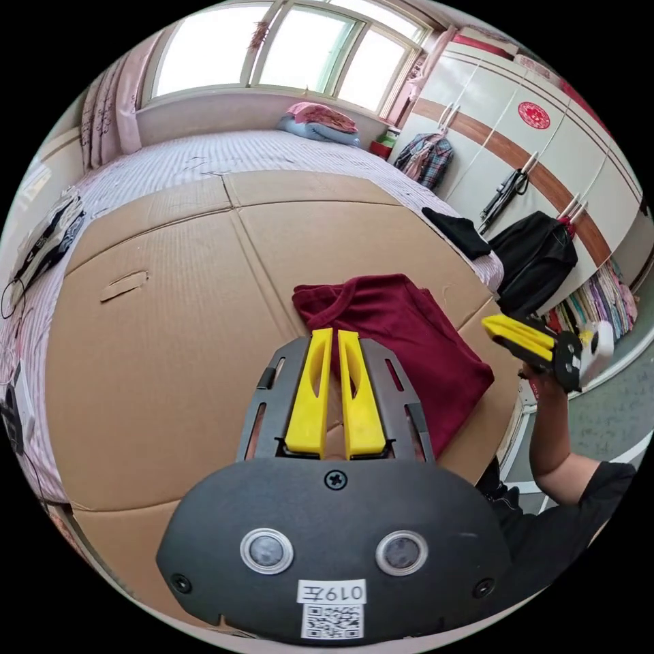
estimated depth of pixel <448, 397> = 284mm
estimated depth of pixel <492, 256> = 915mm
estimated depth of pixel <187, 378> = 210mm
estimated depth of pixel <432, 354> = 310mm
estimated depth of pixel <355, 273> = 395mm
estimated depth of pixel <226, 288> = 293mm
